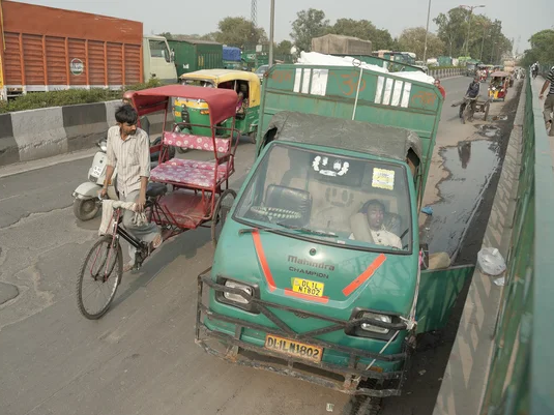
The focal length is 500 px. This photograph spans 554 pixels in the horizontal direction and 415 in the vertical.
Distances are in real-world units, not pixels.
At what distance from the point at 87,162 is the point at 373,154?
731cm

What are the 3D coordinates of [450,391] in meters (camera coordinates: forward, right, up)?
(3.15, 1.09, -1.16)

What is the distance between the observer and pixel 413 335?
11.4ft

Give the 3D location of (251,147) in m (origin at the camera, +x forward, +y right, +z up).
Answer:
(12.76, -0.67, 1.55)

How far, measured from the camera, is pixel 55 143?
33.9ft

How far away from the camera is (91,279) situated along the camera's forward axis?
4.54m

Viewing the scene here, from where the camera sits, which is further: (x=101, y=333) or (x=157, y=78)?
(x=157, y=78)

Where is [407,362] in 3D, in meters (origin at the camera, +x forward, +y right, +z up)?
(3.46, 0.90, -1.08)

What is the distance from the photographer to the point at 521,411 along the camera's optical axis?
5.02 ft

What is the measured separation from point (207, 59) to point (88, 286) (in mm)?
23279

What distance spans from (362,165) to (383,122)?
1.89m

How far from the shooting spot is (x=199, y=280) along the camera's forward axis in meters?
3.68

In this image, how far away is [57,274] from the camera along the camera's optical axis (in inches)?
207

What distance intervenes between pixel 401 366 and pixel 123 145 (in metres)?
3.28

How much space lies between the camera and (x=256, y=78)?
1286 cm

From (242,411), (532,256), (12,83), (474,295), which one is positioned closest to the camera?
(532,256)

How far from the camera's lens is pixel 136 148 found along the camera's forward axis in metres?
4.95

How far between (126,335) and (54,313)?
795mm

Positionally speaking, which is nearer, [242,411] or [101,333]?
[242,411]

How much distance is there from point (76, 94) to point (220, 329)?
9748 millimetres

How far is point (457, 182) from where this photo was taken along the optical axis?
10525 millimetres

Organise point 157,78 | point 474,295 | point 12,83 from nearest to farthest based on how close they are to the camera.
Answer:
point 474,295 → point 12,83 → point 157,78

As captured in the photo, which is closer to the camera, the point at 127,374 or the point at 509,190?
the point at 127,374
